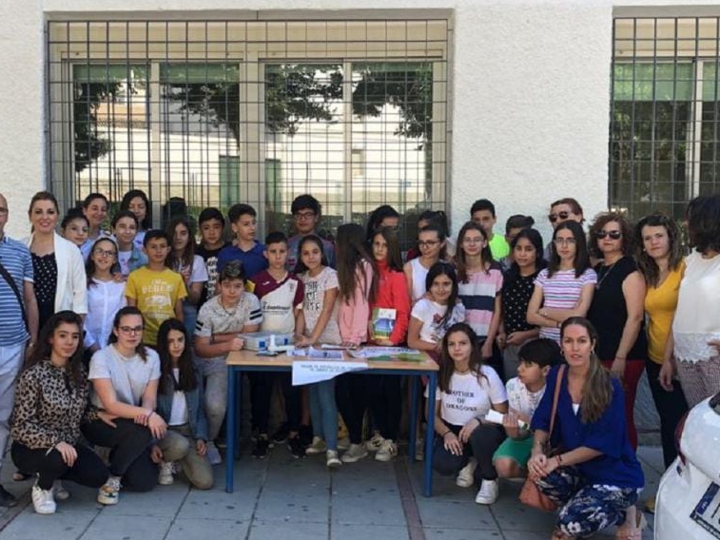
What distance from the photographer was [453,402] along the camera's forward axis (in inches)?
204

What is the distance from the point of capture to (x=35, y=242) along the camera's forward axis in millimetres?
5032

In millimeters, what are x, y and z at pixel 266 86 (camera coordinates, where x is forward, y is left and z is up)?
(7668, 878, 1720)

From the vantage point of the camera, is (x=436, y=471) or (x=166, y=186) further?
(x=166, y=186)

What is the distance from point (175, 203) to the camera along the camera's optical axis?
7235 millimetres

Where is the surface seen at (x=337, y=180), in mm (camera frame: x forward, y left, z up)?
(7658, 216, 839)

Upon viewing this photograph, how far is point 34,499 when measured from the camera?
4650 mm

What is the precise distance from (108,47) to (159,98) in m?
0.63

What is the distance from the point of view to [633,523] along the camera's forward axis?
4412 millimetres

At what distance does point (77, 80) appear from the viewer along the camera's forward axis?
24.0 ft

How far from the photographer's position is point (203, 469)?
16.8 ft

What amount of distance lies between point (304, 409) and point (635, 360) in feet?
7.56

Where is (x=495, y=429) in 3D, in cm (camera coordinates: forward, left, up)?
(495, -80, -95)

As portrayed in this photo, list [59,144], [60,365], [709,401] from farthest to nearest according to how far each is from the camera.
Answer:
1. [59,144]
2. [60,365]
3. [709,401]

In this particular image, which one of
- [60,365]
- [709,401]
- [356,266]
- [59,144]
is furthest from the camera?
[59,144]

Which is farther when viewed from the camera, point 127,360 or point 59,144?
point 59,144

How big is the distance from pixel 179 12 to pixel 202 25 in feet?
2.37

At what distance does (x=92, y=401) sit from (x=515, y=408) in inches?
100

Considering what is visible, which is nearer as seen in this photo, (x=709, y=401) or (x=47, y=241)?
(x=709, y=401)

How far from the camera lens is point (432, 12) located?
6.70 meters

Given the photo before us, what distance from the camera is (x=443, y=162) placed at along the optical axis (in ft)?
24.3

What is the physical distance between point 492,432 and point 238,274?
1.92 meters

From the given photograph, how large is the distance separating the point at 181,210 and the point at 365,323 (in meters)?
2.51
